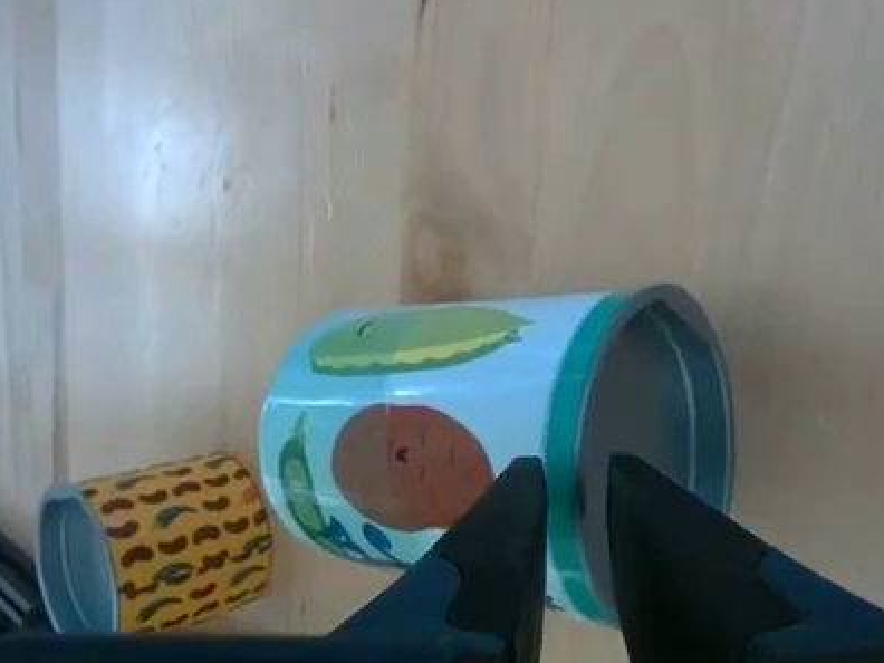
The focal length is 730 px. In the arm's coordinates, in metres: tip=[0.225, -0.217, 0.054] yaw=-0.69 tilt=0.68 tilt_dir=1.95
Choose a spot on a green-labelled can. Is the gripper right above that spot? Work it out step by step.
Green-labelled can: pixel (449, 456)
Where the gripper would land: (566, 489)
Error right in the picture ≈ -0.023 m
Error up in the picture ≈ 0.003 m
Picture right, in the arm's axes = (cos(yaw), sin(yaw)) = (cos(-0.69), sin(-0.69)) = (0.771, -0.637)
Picture up, in the arm's axes = (-sin(yaw), cos(yaw)) = (0.637, 0.771)
Move = error right × picture right + error up × picture up = -0.023 × (0.771, -0.637) + 0.003 × (0.637, 0.771) = (-0.016, 0.017) m
New position = tip + move = (0.225, -0.217) + (-0.016, 0.017) = (0.209, -0.200) m
Distance to move = √((-0.016)² + 0.017²) = 0.023 m
Lined up (within 0.02 m)? 0.023 ≥ 0.02, so no
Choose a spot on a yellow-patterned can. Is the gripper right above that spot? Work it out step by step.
Yellow-patterned can: pixel (161, 545)
Where the gripper would land: (566, 489)
Error right in the picture ≈ -0.177 m
Error up in the picture ≈ -0.046 m
Picture right, in the arm's axes = (cos(yaw), sin(yaw)) = (cos(-0.69), sin(-0.69)) = (0.771, -0.637)
Picture up, in the arm's axes = (-sin(yaw), cos(yaw)) = (0.637, 0.771)
Move = error right × picture right + error up × picture up = -0.177 × (0.771, -0.637) + (-0.046) × (0.637, 0.771) = (-0.166, 0.077) m
New position = tip + move = (0.225, -0.217) + (-0.166, 0.077) = (0.059, -0.140) m
Distance to move = √((-0.166)² + 0.077²) = 0.183 m
Lined up (within 0.02 m)? 0.183 ≥ 0.02, so no
